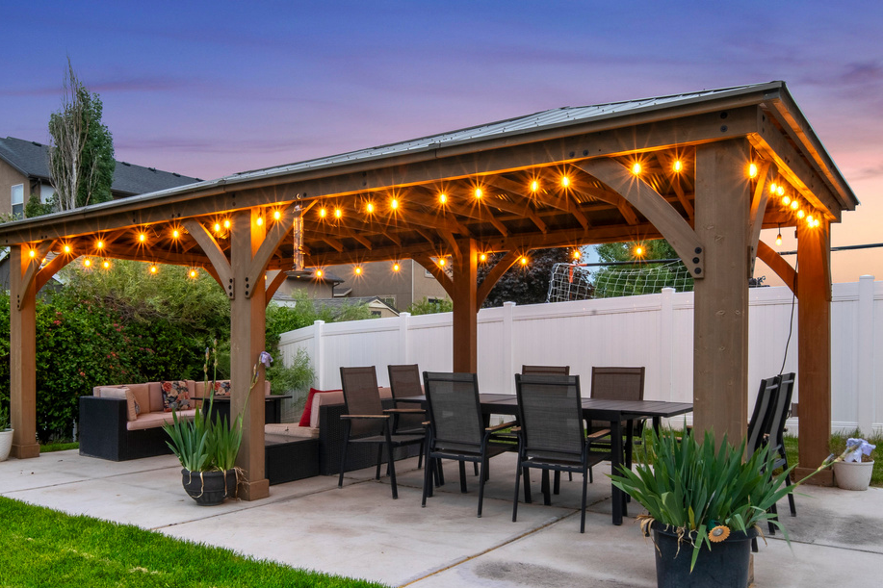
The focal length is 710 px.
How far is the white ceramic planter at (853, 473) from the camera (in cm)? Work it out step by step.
Endpoints: (832, 466), (873, 466)
True span ≈ 34.1 cm
Span in the image = 873 - 832 = 41 px
Distance = focal length × true span / span in the image = 710 × 34.1 / 41 = 590.5 cm
